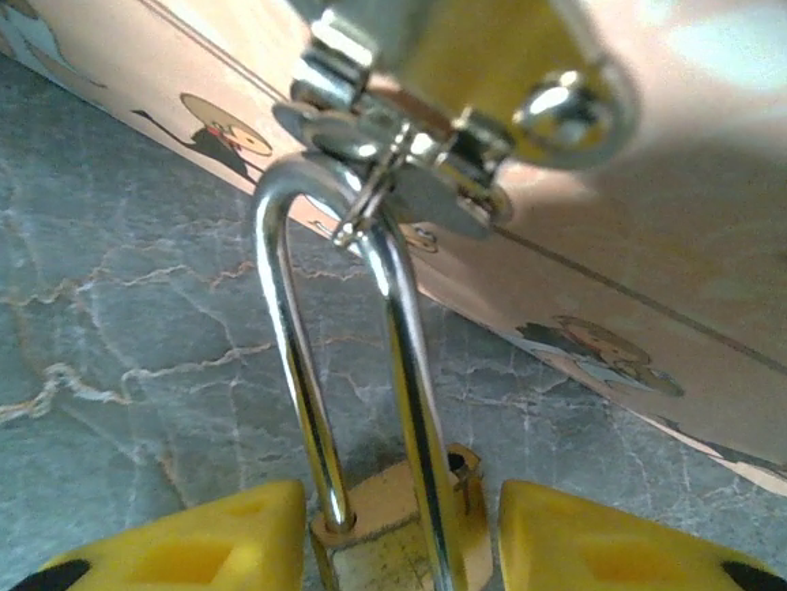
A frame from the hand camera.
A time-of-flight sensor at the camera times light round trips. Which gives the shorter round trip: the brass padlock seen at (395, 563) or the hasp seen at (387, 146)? the hasp
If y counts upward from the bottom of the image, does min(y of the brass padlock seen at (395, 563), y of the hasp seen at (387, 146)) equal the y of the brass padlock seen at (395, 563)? yes
